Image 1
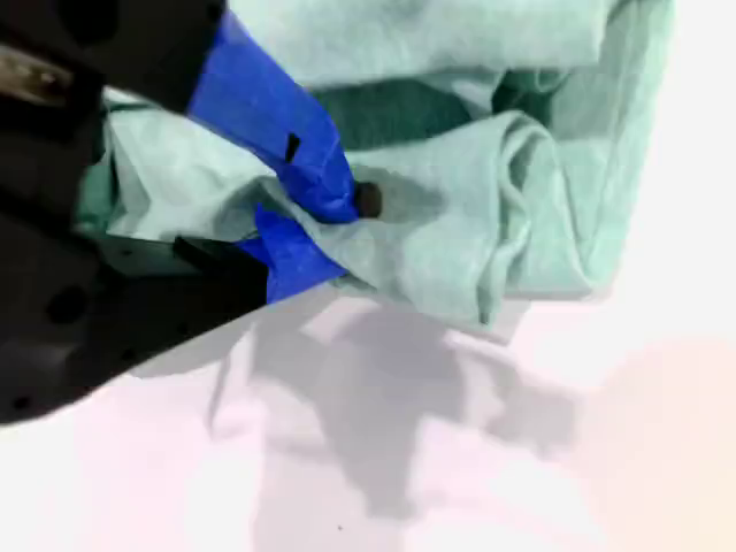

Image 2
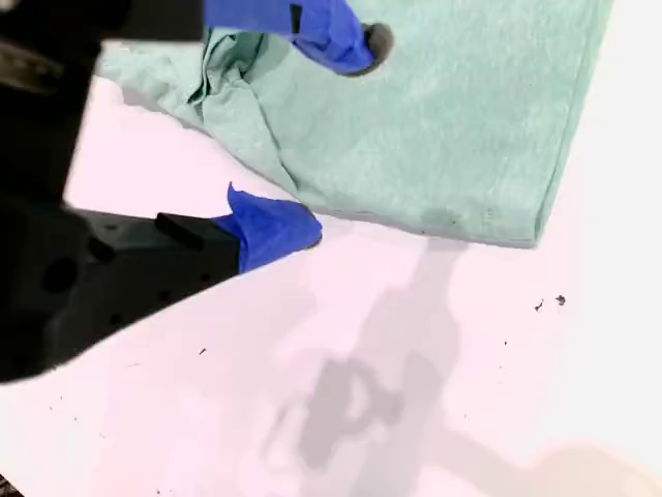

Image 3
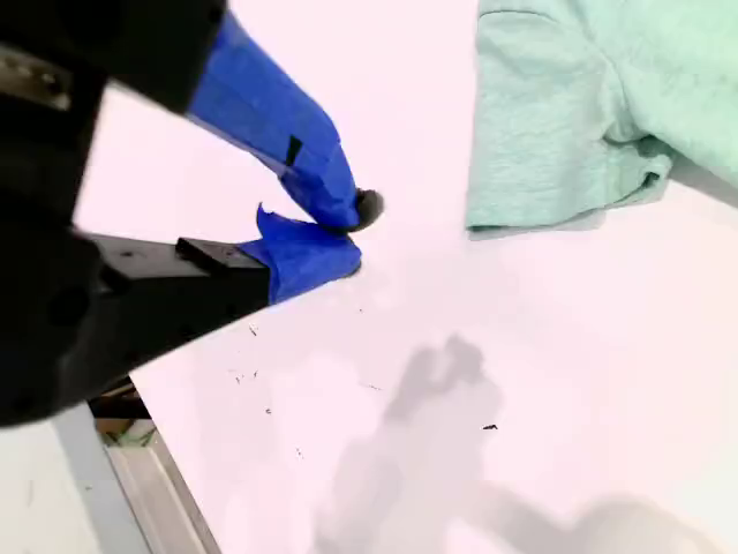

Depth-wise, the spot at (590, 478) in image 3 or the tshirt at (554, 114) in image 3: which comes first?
The spot at (590, 478) in image 3 is closer to the camera.
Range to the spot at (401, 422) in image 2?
Around 6.1 inches.
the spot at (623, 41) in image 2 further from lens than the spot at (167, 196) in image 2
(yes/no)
No
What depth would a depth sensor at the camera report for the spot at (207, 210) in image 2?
It's 9.4 inches away.
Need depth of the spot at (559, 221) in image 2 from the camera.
It's about 5.3 inches away.
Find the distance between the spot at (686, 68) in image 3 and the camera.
Roughly 5.2 inches.
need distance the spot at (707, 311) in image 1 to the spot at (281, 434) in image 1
4.2 inches
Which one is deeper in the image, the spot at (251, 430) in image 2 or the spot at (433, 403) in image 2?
That's the spot at (251, 430) in image 2.
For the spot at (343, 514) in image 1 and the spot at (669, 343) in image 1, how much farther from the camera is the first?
By about 1.7 inches.
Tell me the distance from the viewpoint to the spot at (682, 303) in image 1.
Around 2.8 inches.
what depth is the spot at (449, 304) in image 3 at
The depth is 6.9 inches.
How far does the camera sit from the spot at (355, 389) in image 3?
The camera is 7.7 inches from the spot at (355, 389) in image 3.
